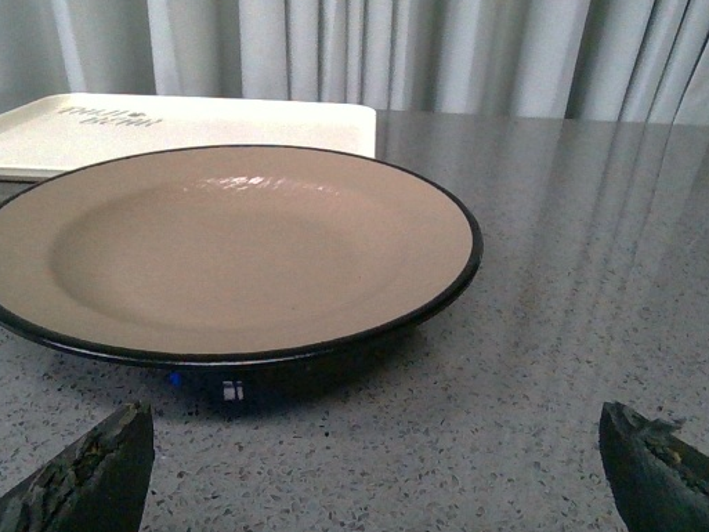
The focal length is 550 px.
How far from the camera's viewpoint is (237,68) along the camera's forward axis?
2.321 feet

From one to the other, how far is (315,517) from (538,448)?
0.085 m

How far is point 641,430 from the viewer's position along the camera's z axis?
0.090m

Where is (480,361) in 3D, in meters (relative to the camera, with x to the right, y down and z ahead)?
(0.055, 0.042, 0.244)

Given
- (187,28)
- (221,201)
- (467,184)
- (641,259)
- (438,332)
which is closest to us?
(438,332)

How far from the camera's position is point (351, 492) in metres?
0.176

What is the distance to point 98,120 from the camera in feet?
1.988

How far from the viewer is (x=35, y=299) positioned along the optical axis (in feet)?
0.614

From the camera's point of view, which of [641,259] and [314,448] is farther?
[641,259]

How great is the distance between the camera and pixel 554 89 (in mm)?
682

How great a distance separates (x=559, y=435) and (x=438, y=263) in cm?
8.0

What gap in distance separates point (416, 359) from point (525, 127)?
1.576 feet

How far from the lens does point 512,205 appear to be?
42.3 centimetres

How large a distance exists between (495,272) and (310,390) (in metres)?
0.149

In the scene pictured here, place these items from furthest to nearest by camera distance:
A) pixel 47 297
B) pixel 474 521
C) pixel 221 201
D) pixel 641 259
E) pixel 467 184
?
pixel 467 184
pixel 641 259
pixel 221 201
pixel 47 297
pixel 474 521

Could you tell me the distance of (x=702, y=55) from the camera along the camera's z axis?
648mm

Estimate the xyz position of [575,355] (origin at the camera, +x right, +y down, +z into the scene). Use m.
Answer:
(0.100, 0.041, 0.253)

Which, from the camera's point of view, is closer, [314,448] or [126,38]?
[314,448]

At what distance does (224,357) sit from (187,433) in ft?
0.184

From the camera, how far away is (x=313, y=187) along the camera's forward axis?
325 millimetres

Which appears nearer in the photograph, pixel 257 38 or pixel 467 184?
pixel 467 184

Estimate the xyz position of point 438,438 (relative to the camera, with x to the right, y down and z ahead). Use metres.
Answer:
(0.031, 0.063, 0.200)

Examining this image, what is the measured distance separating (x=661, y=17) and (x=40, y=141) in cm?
66.4
